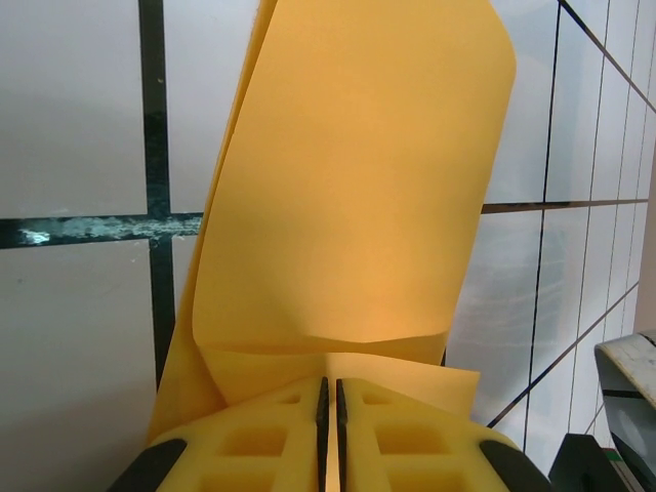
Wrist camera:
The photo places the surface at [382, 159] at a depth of 0.106 metres.
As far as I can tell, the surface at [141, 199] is 0.066 metres from the camera.
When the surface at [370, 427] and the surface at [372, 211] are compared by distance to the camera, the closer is the surface at [370, 427].
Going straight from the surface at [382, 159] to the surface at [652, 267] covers 0.585 metres.
